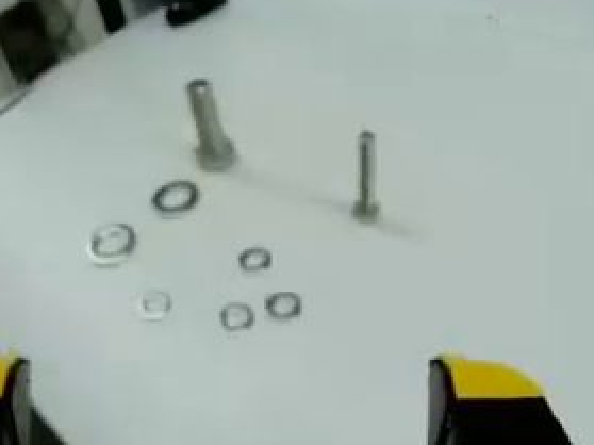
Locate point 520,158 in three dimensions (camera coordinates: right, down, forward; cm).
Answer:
(16.9, -4.2, 30.8)

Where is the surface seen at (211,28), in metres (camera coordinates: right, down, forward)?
(-0.108, -0.257, 0.553)

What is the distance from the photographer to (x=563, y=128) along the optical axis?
0.327m

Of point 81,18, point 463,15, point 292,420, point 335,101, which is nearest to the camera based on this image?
point 292,420

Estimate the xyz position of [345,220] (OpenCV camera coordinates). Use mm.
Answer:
(31, -1, 284)

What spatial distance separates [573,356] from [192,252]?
0.763 feet

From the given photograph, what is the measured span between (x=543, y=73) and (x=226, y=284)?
368mm

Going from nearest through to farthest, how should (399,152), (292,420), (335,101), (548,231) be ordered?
(292,420) < (548,231) < (399,152) < (335,101)

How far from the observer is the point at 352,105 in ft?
1.240

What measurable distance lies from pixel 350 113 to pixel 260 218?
0.133 meters

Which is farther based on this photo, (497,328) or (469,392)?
(497,328)

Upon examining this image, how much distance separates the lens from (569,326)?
0.210 meters

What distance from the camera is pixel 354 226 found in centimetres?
27.9

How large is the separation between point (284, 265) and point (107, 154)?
203 millimetres

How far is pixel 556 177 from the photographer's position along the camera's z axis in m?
0.288

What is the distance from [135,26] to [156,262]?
490 mm

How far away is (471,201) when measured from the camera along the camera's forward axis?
11.16 inches

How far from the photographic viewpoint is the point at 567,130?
1.060 feet

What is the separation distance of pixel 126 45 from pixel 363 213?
445 millimetres

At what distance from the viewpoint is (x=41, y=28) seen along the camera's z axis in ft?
6.087

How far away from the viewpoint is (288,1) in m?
0.598

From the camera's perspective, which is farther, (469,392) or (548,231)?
(548,231)

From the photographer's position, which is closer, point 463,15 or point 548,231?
point 548,231
